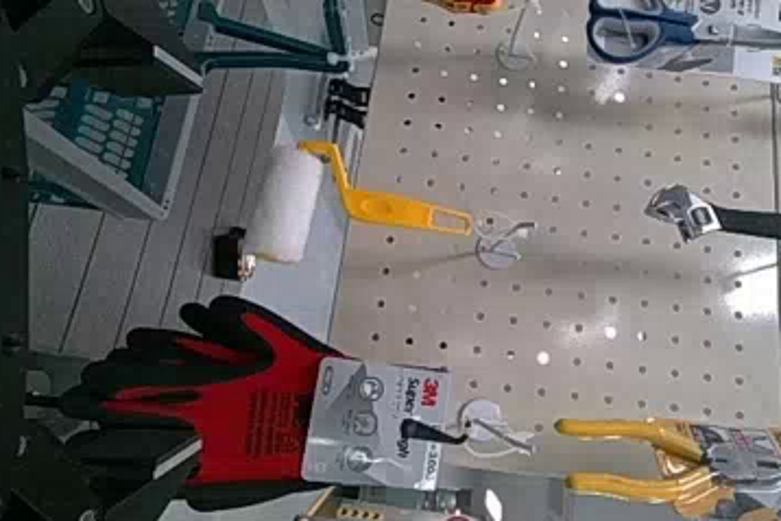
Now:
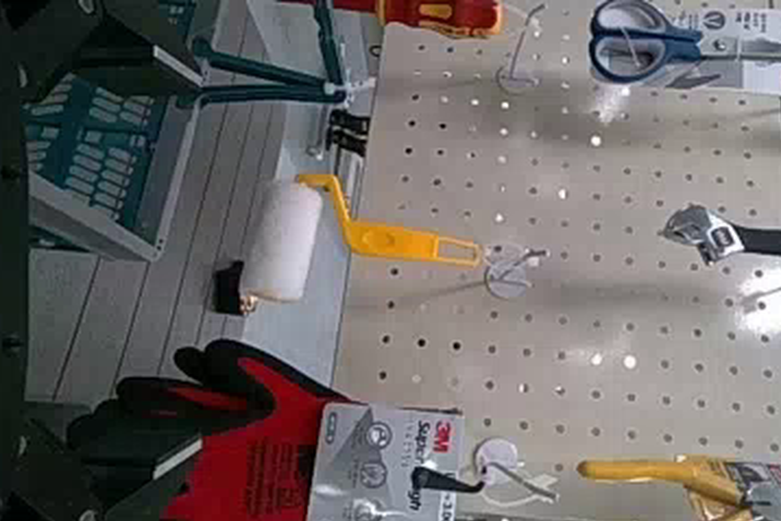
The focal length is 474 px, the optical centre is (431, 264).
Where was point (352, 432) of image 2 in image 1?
[346, 385]
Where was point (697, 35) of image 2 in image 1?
[691, 19]
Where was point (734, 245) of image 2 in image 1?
[711, 224]
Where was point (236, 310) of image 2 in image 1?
[234, 275]
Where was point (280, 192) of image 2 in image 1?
[282, 157]
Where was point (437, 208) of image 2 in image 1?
[433, 179]
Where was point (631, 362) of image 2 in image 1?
[612, 333]
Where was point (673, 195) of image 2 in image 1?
[661, 175]
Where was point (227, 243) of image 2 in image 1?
[227, 208]
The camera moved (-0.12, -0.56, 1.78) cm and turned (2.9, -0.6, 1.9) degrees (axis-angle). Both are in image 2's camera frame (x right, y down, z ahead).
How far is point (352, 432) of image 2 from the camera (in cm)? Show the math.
Match in image 1: (346, 385)
Lens distortion: small
With the camera's turn undone = (346, 385) rotated by (-2.9, 0.6, -1.9) degrees = (354, 413)
Shift in y = 413 − 432 = -19 px
Pixels from centre = 413 − 264 = 149 px
Depth = (focal length × move down − pixels from centre × move ahead) ÷ shift = (474 × (-0.56) − 149 × 1.78) ÷ (-19) = (-265.44 − 265.22) ÷ (-19) = -530.66 ÷ (-19) = 27.9 cm
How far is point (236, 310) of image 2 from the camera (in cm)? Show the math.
Match in image 1: (234, 275)
Lens distortion: small
With the camera's turn undone = (234, 275) rotated by (-2.9, 0.6, -1.9) degrees = (240, 305)
Shift in y = 305 − 310 = -5 px, too small to triangulate
Depth ≈ 79.4 cm
